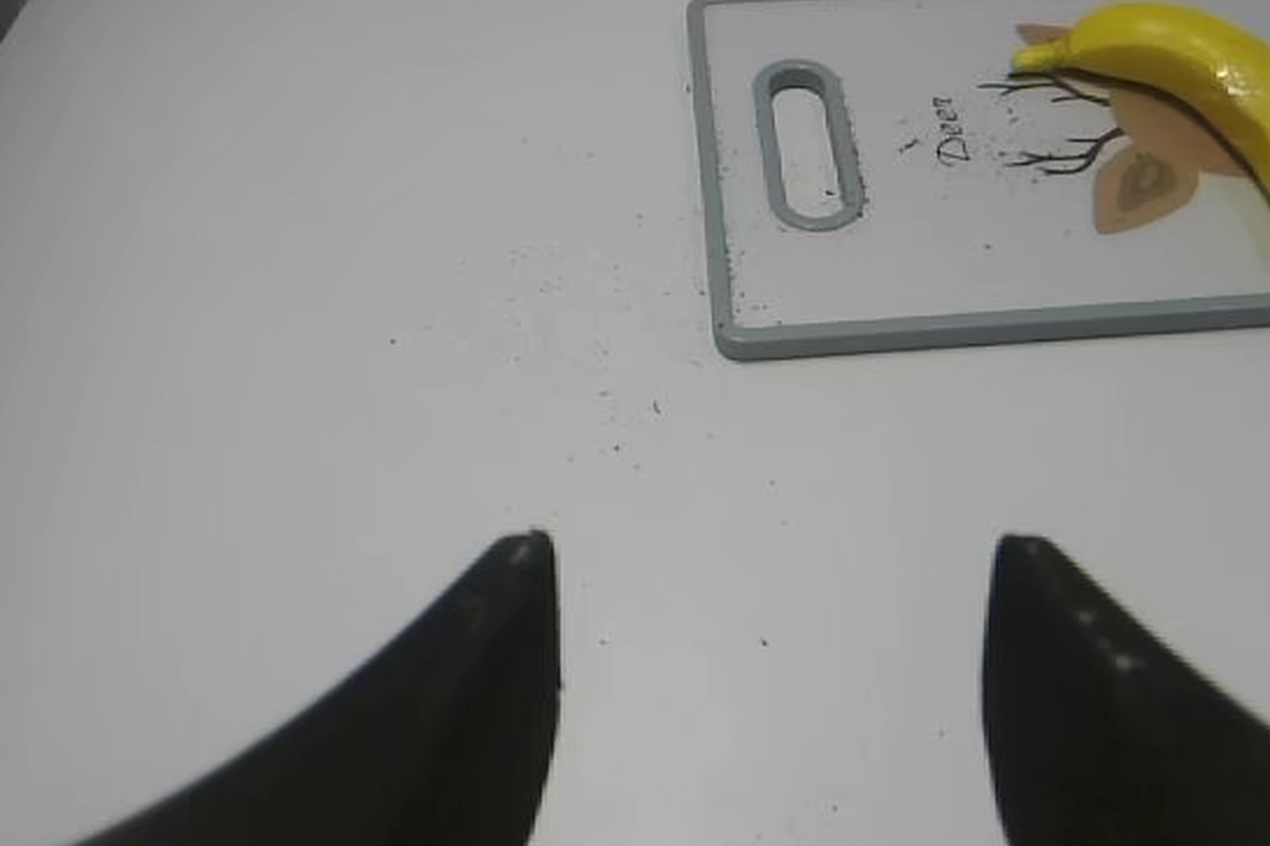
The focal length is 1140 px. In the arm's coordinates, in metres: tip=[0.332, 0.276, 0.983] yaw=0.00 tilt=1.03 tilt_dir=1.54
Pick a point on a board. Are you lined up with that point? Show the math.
Board: at (931, 335)
Going straight down, the gripper lands: below the image
Error right in the image ≈ 0.077 m
Error up in the image ≈ 0.216 m
Image right, in the arm's axes = (cos(yaw), sin(yaw)) = (cos(0.00), sin(0.00)) = (1.000, 0.000)
Image up, in the arm's axes = (-sin(yaw), cos(yaw)) = (0.000, 1.000)
Move = error right × image right + error up × image up = 0.077 × (1.000, 0.000) + 0.216 × (0.000, 1.000) = (0.077, 0.216) m
Goal = tip + move = (0.332, 0.276) + (0.077, 0.216) = (0.409, 0.492) m
Distance to move = √(0.077² + 0.216²) = 0.229 m
Lined up (within 0.02 m)? 0.229 ≥ 0.02, so no
